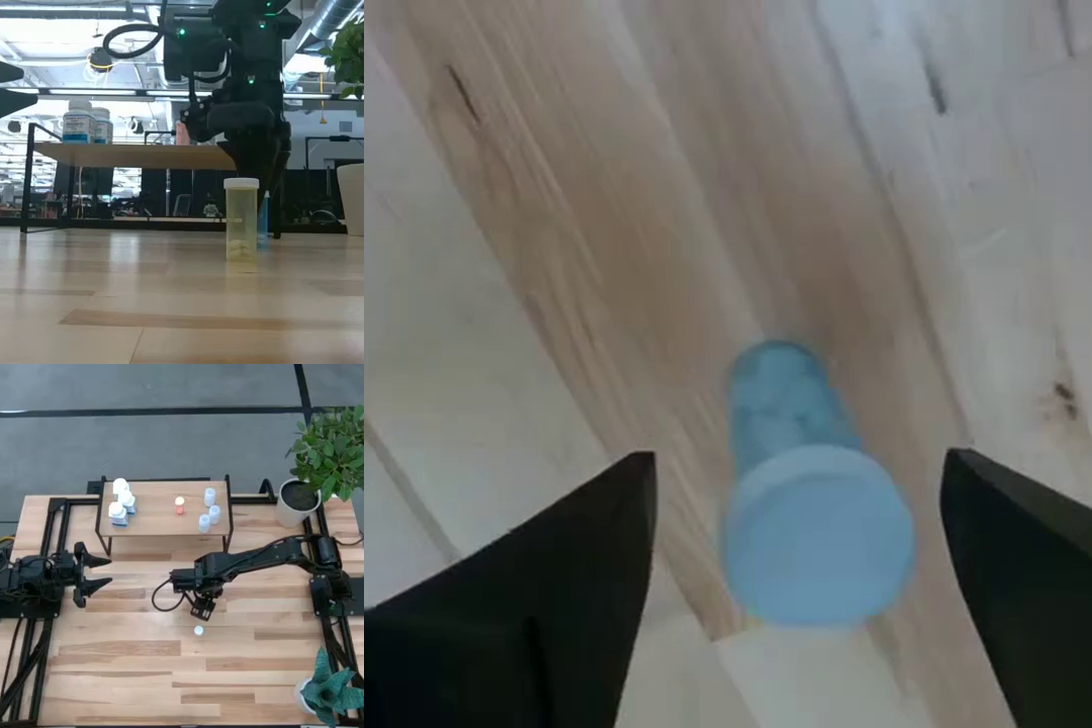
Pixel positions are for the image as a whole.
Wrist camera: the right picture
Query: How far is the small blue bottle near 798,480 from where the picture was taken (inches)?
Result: ~3.2 inches
